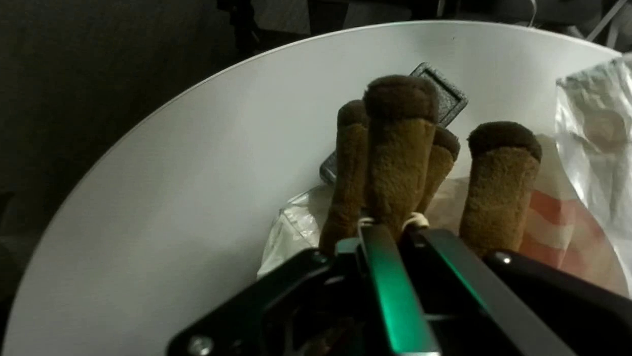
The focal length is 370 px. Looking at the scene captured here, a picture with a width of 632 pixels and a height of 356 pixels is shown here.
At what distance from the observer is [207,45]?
1367 mm

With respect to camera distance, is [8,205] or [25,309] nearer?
[25,309]

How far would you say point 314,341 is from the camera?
0.374 feet

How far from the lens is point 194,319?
385 millimetres

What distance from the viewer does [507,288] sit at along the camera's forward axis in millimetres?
97

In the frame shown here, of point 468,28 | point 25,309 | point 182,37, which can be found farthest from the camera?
point 182,37

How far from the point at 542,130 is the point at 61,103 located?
1620mm

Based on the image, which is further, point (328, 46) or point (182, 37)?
point (182, 37)

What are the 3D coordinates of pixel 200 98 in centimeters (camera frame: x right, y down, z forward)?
(-10.8, -7.4, 34.8)

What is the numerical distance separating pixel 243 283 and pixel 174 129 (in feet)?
0.542

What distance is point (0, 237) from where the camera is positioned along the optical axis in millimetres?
1515

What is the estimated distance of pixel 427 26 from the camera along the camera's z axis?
0.322 metres

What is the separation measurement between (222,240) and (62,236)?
161 mm

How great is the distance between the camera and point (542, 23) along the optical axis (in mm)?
439

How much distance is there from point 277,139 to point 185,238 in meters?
0.136

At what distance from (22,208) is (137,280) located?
1.490m

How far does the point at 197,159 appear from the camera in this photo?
357 mm

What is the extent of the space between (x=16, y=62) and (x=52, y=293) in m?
1.428

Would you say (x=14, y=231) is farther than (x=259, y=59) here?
Yes

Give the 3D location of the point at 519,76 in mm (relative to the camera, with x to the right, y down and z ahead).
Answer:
(178, -88, 325)

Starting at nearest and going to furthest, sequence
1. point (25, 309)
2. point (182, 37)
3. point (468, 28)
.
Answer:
point (468, 28), point (25, 309), point (182, 37)

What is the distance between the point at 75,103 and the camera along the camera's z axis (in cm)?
142.4

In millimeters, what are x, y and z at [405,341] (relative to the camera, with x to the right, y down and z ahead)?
(18, 33, 74)
